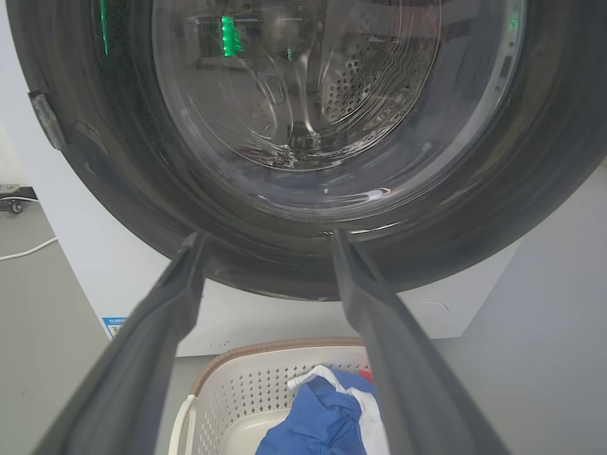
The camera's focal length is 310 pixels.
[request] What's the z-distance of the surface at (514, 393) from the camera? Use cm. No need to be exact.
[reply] 54 cm
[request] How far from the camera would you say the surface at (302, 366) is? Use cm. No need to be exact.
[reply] 44 cm
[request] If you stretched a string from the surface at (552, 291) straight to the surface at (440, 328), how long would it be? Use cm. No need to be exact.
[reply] 39 cm
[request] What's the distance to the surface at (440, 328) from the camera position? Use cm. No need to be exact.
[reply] 56 cm
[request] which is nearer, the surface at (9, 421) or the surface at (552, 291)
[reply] the surface at (9, 421)
